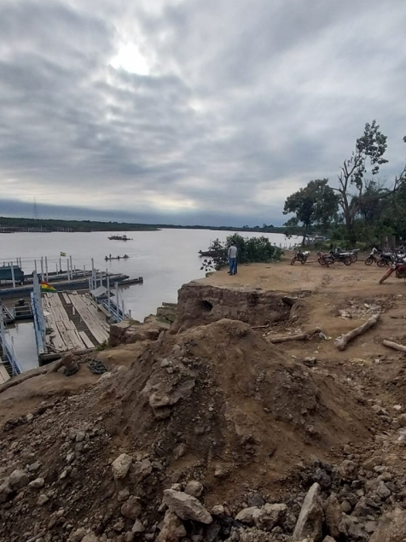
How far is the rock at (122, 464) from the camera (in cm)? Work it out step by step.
Opposite edges: (121, 453), (121, 479)
Physical size ≈ 23.3 cm
Size in the image = 479 − 453 = 26 px
Focal length ≈ 360 px
Distance from the camera = focal length × physical size / size in the image = 360 × 23.3 / 26 = 322.6 cm
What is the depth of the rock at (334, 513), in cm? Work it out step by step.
Opposite edges: (332, 494), (335, 537)
Physical size ≈ 34.4 cm
Size in the image = √((335 − 332)² + (537 − 494)²) = 43 px
Distance from the camera = focal length × physical size / size in the image = 360 × 34.4 / 43 = 288.0 cm
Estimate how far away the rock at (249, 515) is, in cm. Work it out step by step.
Opposite edges: (235, 516), (261, 516)
Physical size ≈ 20.6 cm
Size in the image = 261 − 235 = 26 px
Distance from the camera = focal length × physical size / size in the image = 360 × 20.6 / 26 = 285.2 cm
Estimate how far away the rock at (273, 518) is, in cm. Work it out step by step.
Opposite edges: (254, 516), (285, 516)
Physical size ≈ 24.5 cm
Size in the image = 285 − 254 = 31 px
Distance from the camera = focal length × physical size / size in the image = 360 × 24.5 / 31 = 284.5 cm
